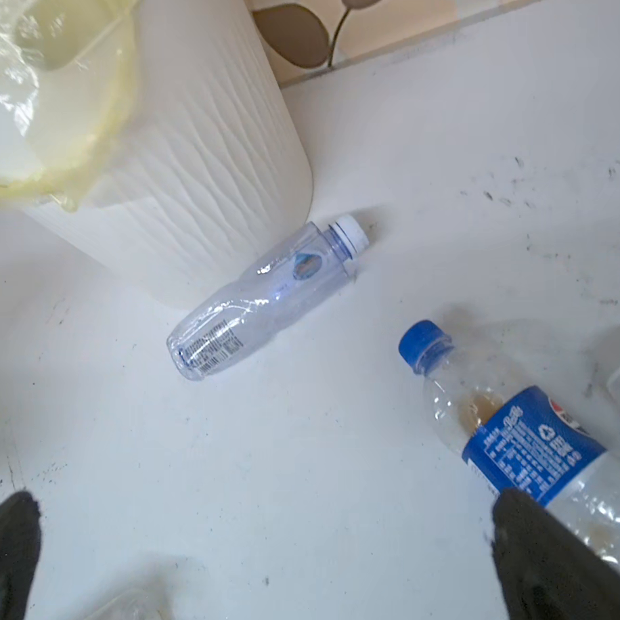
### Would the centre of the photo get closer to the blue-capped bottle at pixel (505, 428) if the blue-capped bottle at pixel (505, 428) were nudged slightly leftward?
Yes.

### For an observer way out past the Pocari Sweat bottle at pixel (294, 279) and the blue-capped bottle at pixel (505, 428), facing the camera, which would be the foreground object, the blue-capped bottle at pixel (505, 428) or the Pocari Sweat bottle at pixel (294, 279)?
The Pocari Sweat bottle.

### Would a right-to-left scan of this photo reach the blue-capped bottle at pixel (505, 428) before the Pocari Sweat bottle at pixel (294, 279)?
Yes.

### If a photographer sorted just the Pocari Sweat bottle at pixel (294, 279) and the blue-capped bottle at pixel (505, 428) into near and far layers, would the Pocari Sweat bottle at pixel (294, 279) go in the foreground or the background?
The background.

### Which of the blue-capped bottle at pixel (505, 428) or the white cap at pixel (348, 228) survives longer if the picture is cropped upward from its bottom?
The white cap.

